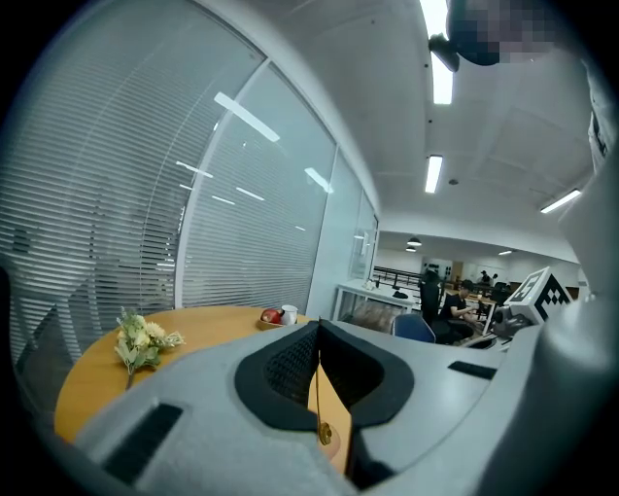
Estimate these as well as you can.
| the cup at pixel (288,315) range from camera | 58.6 centimetres. |
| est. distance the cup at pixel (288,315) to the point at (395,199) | 450.6 centimetres. |
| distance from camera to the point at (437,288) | 127.1 centimetres. |
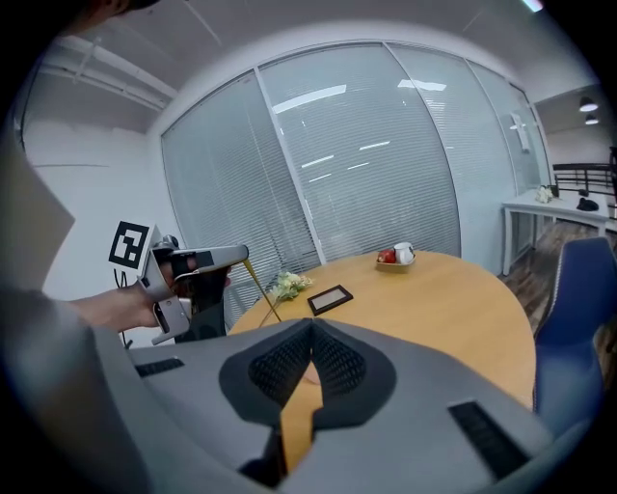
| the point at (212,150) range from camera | 86.2 centimetres. |
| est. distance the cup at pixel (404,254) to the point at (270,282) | 89.5 centimetres. |
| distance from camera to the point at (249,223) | 96.8 centimetres. |
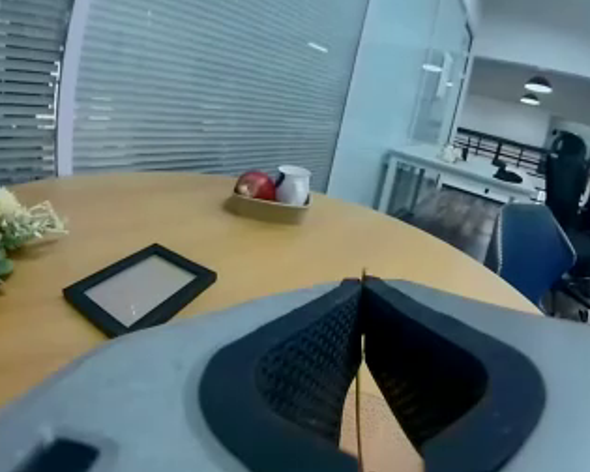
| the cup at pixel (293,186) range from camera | 57.6 centimetres. |
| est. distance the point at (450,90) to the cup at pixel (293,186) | 313.9 centimetres. |
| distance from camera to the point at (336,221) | 64.6 centimetres. |
